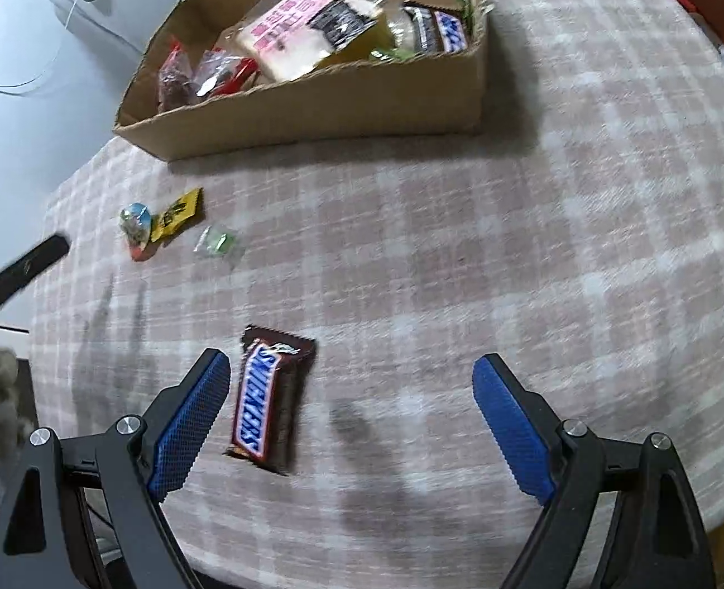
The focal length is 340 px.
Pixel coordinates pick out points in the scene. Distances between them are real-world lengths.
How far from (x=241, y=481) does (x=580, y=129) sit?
27.9cm

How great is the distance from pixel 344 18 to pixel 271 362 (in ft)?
0.602

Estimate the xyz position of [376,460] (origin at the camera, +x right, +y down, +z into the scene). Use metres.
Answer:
(0.008, 0.082, 0.156)

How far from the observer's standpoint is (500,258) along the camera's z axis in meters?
0.153

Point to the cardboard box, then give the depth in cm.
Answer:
[324, 104], 14.9 cm

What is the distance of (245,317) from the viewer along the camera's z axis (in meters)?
0.193

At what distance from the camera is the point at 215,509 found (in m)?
0.180

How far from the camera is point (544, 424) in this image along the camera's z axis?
74mm

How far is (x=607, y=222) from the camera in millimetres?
137

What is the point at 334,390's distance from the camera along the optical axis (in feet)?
0.553

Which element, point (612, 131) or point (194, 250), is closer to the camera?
point (612, 131)

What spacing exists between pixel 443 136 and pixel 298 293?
11.7 centimetres

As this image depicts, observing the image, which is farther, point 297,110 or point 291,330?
point 291,330

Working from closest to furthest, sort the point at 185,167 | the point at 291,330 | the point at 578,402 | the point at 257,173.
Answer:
the point at 578,402, the point at 291,330, the point at 257,173, the point at 185,167

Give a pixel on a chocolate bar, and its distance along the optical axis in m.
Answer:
[271, 399], 0.157 m

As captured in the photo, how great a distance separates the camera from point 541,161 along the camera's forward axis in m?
0.151

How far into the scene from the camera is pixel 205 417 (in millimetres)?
90

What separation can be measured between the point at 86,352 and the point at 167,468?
11.15 inches

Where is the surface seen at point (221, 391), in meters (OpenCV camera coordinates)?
(-0.045, 0.033, 0.104)
